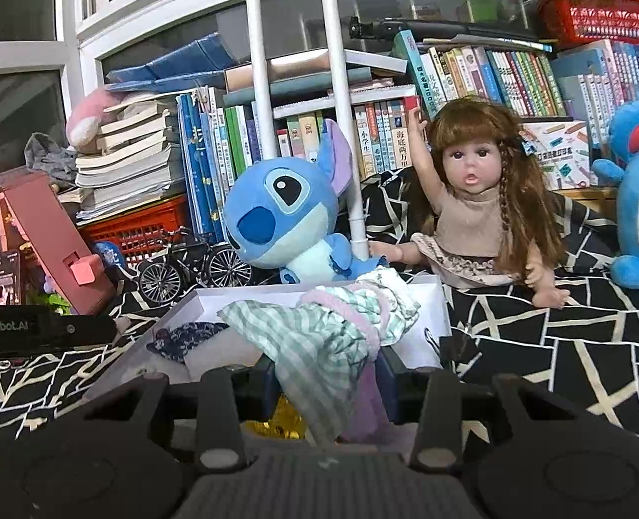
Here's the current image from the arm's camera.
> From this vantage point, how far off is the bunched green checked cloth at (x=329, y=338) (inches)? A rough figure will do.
5
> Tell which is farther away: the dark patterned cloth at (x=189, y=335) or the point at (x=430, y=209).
point at (x=430, y=209)
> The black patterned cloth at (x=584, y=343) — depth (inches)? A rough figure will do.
11
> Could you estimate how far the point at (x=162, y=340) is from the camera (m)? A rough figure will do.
0.31
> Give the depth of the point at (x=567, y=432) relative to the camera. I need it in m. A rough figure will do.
0.05
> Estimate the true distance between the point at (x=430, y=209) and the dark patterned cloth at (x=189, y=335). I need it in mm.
325
